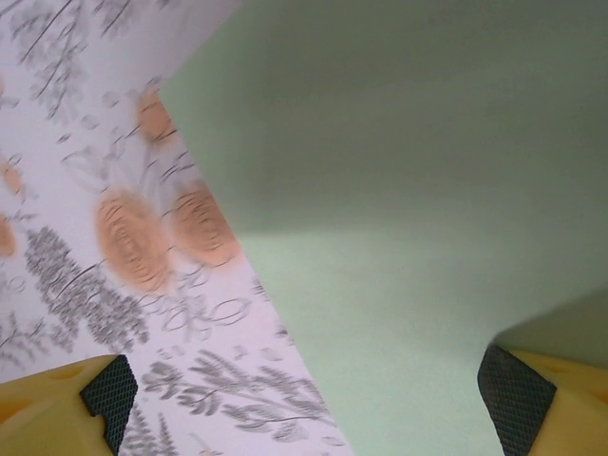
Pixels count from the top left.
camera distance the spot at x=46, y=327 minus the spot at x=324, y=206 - 4 inches
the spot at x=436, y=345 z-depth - 4 inches
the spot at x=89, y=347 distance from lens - 7 inches
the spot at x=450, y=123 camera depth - 3 inches
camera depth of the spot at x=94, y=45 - 5 inches
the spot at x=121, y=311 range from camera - 6 inches
